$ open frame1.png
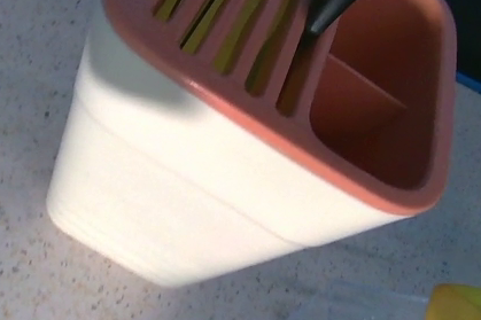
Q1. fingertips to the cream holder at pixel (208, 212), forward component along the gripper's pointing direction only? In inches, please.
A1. 3.3 inches

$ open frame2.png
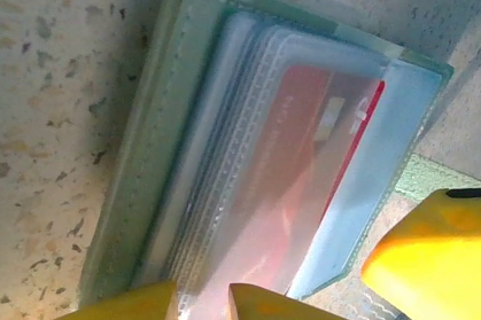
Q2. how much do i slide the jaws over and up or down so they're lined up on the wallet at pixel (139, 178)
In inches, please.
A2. 0.4 inches to the left, 1.3 inches up

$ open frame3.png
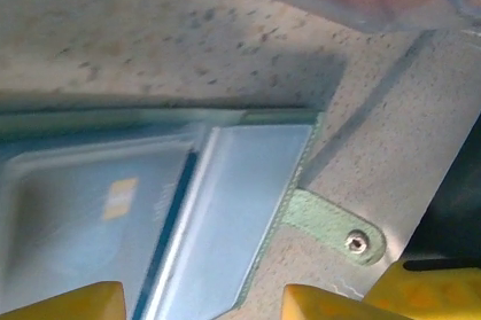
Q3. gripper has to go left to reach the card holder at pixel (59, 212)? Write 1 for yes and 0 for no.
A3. 1

